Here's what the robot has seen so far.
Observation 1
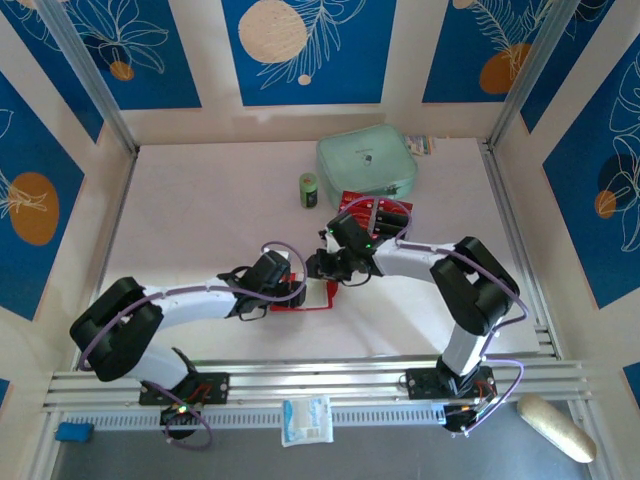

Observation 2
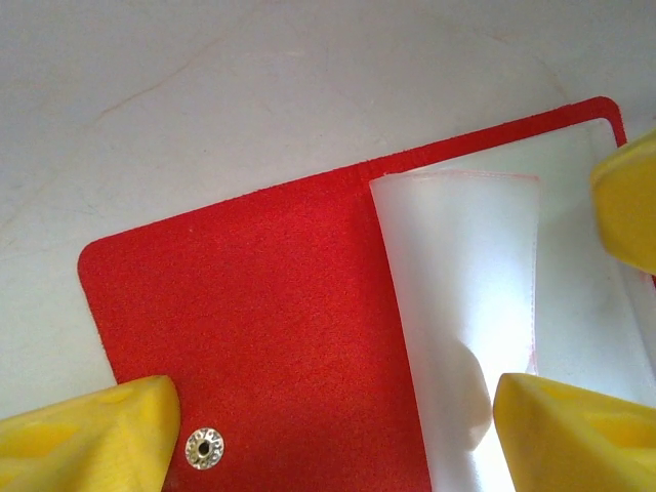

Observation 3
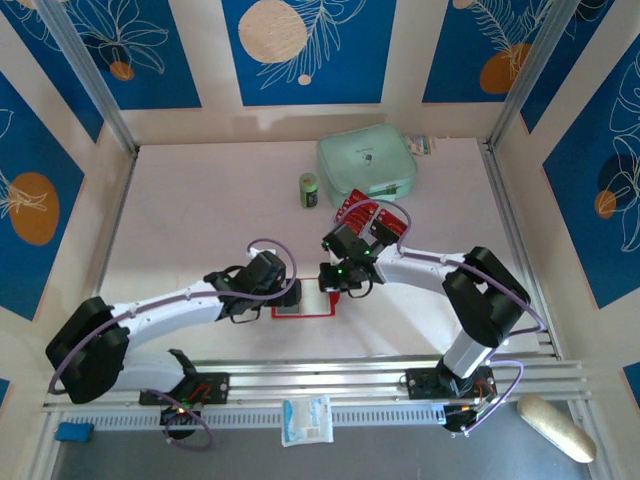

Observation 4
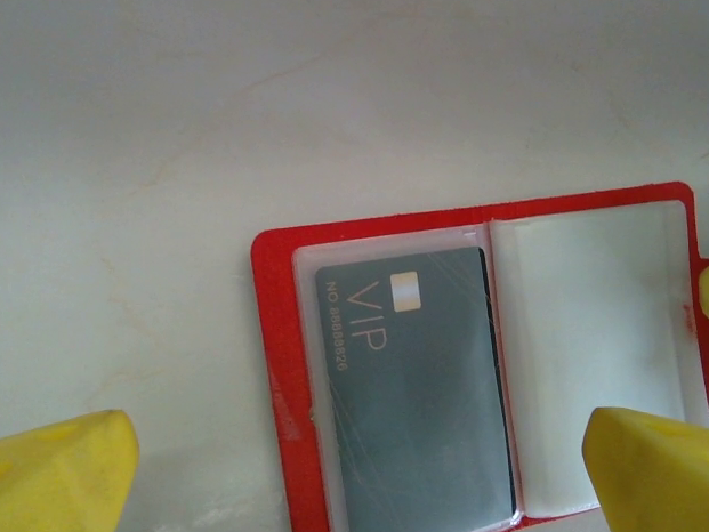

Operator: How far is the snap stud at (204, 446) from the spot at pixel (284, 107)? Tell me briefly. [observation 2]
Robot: They're about 87 millimeters apart.
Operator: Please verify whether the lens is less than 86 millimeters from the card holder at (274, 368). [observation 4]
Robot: nope
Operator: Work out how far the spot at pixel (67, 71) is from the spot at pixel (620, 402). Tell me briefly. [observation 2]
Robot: Roughly 137 millimeters.
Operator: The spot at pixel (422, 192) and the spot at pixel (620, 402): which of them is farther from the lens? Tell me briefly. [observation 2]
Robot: The farther one is the spot at pixel (422, 192).
